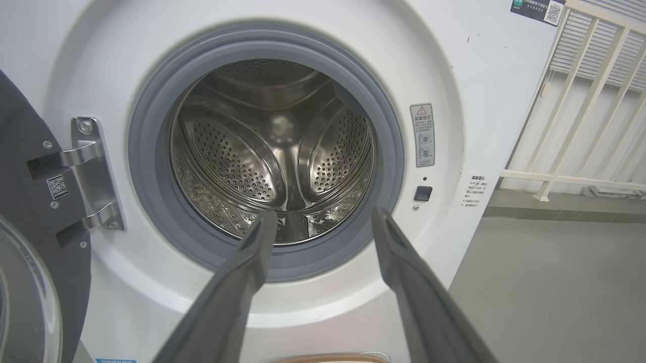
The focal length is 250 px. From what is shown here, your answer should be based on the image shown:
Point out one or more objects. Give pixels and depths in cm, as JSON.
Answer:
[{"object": "white railing", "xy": [570, 176], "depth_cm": 148.8}, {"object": "white washing machine", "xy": [479, 76], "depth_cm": 27.7}]

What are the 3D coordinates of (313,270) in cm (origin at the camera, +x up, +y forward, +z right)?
(-12.2, 39.7, -1.6)

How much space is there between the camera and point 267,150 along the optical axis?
2.246ft

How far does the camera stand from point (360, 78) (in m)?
0.28

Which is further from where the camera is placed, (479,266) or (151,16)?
(479,266)

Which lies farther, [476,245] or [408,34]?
[476,245]

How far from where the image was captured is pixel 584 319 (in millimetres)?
799

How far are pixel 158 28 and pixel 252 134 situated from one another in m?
0.43

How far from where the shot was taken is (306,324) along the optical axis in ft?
1.39

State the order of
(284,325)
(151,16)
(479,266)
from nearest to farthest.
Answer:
(151,16) → (284,325) → (479,266)

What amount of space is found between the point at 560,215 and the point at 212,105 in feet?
6.38

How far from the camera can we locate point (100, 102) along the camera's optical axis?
0.842 ft

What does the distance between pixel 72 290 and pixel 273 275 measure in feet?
0.79

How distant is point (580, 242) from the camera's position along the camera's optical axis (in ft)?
4.17

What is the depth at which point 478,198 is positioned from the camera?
354 millimetres

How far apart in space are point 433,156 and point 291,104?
1.358ft

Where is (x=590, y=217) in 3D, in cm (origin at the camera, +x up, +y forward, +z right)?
(-14.0, 147.2, 168.4)

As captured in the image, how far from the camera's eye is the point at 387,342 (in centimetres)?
48.4
